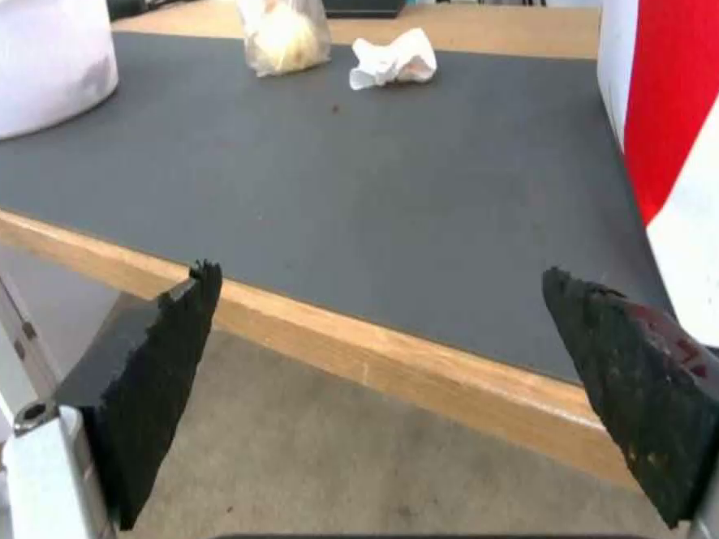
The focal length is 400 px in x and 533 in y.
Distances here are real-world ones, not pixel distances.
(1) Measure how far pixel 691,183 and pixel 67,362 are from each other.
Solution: Approximately 1.451 m.
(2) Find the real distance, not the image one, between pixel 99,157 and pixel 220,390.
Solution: Roughly 0.902 m.
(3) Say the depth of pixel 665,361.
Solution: It's about 0.079 m away.
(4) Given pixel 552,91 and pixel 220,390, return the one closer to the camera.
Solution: Pixel 552,91 is nearer.
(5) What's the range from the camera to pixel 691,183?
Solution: 0.172 m or so.
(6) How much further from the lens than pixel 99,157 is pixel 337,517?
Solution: 0.563 m, approximately.
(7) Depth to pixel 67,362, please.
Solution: Its depth is about 1.168 m.
